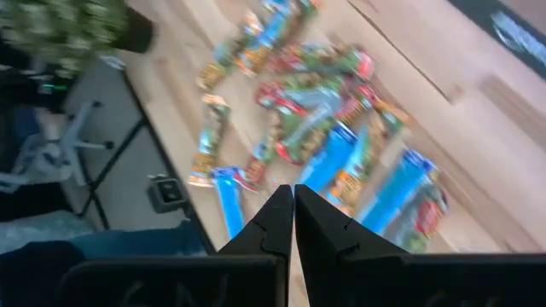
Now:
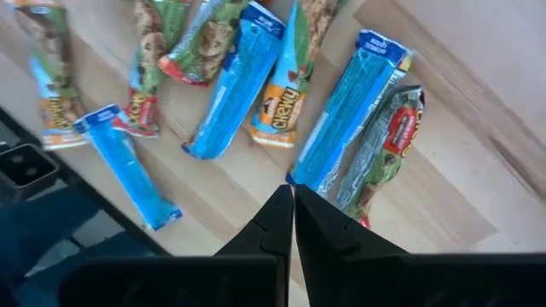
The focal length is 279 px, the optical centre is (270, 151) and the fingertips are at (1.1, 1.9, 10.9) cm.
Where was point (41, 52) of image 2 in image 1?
[210, 128]
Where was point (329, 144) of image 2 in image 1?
[375, 218]
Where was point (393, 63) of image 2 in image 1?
[425, 173]
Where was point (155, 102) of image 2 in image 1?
[264, 170]
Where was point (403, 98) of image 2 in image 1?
[428, 195]
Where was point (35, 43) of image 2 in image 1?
[208, 123]
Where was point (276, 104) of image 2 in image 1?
[343, 185]
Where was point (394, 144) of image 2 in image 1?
[421, 227]
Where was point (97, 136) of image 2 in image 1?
[221, 182]
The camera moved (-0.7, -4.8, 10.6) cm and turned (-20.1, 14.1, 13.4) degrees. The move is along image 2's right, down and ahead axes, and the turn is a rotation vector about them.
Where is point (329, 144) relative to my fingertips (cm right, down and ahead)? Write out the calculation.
In image 1: (375, 218)
Lens distortion: small
With the camera's turn undone = (375, 218) rotated by (20.1, -14.1, -13.4) degrees = (302, 102)
Shift in y = 102 - 144 = -42 px
Pixels from centre = 102 - 151 = -49 px
Depth = (focal length × move down - pixels from centre × move ahead) / shift = (279 × (-4.8) - (-49) × 10.6) / (-42) = (-1339.2 - (-519.4)) / (-42) = -819.8 / (-42) = 19.5 cm
Right of the camera = (x - centre x) × depth / focal length = (329 - 270) × 19.5 / 279 = 4.1 cm
Down from the camera = (y - centre y) × depth / focal length = (144 - 151) × 19.5 / 279 = -0.5 cm
From the fingertips = (right, down, depth) - fingertips = (4.1, -0.5, 19.5) - (1.1, 1.9, 10.9) = (3.0, -2.4, 8.6) cm
Between the fingers? no
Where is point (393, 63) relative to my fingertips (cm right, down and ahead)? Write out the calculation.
In image 1: (425, 173)
Lens distortion: small
With the camera's turn undone = (425, 173) rotated by (20.1, -14.1, -13.4) degrees = (340, 48)
Shift in x = 340 - 393 = -53 px
Pixels from centre = 340 - 270 = 70 px
Depth = (focal length × move right - pixels from centre × move ahead) / shift = (279 × (-0.7) - 70 × 10.6) / (-53) = (-195.3 - 742) / (-53) = -937.3 / (-53) = 17.7 cm
Right of the camera = (x - centre x) × depth / focal length = (393 - 270) × 17.7 / 279 = 7.8 cm
Down from the camera = (y - centre y) × depth / focal length = (63 - 151) × 17.7 / 279 = -5.6 cm
From the fingertips = (right, down, depth) - fingertips = (7.8, -5.6, 17.7) - (1.1, 1.9, 10.9) = (6.7, -7.5, 6.8) cm
Between the fingers? no
